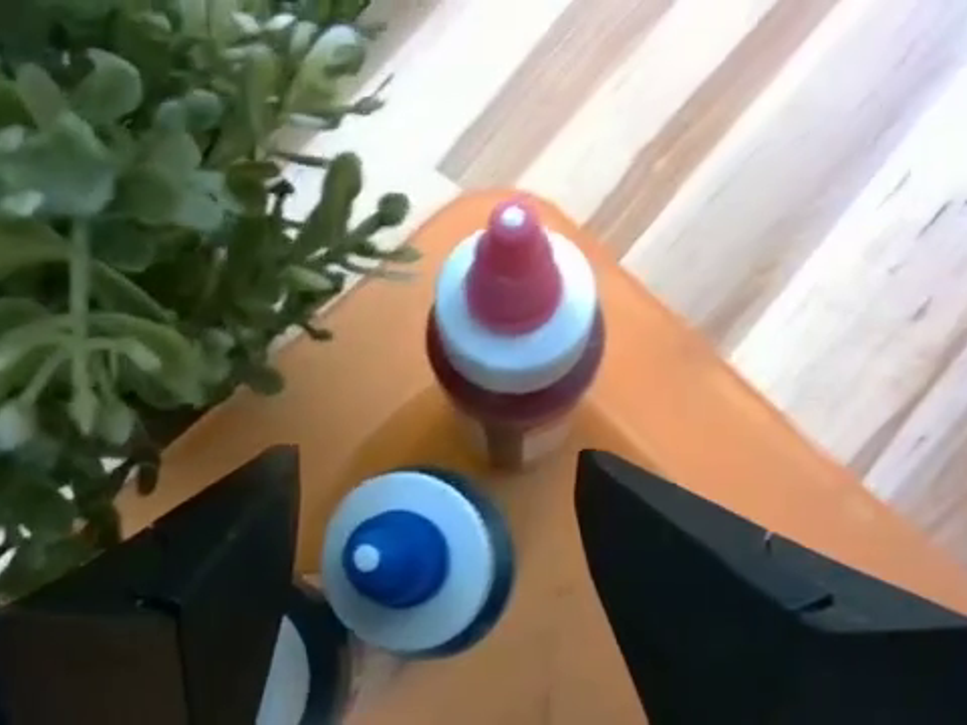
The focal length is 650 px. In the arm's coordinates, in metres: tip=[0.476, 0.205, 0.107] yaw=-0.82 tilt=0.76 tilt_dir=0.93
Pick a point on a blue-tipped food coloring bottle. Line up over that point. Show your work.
Blue-tipped food coloring bottle: pixel (403, 560)
Going straight down, the gripper lands at: (452, 481)
Error right in the picture ≈ -0.006 m
Error up in the picture ≈ -0.014 m
Picture right, in the arm's axes = (cos(yaw), sin(yaw)) = (cos(-0.82), sin(-0.82)) = (0.682, -0.731)
Picture up, in the arm's axes = (-sin(yaw), cos(yaw)) = (0.731, 0.682)
Move = error right × picture right + error up × picture up = -0.006 × (0.682, -0.731) + (-0.014) × (0.731, 0.682) = (-0.014, -0.005) m
New position = tip + move = (0.476, 0.205) + (-0.014, -0.005) = (0.462, 0.200) m
Length of the move = √((-0.014)² + (-0.005)²) = 0.015 m
Lined up already (within 0.02 m)? 0.015 < 0.02, so yes
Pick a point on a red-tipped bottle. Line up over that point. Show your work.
Red-tipped bottle: pixel (514, 321)
Going straight down, the gripper lands at: (452, 481)
Error right in the picture ≈ 0.012 m
Error up in the picture ≈ 0.024 m
Picture right, in the arm's axes = (cos(yaw), sin(yaw)) = (cos(-0.82), sin(-0.82)) = (0.682, -0.731)
Picture up, in the arm's axes = (-sin(yaw), cos(yaw)) = (0.731, 0.682)
Move = error right × picture right + error up × picture up = 0.012 × (0.682, -0.731) + 0.024 × (0.731, 0.682) = (0.026, 0.008) m
New position = tip + move = (0.476, 0.205) + (0.026, 0.008) = (0.502, 0.213) m
Length of the move = √(0.026² + 0.008²) = 0.027 m
Lined up already (within 0.02 m)? 0.027 ≥ 0.02, so no
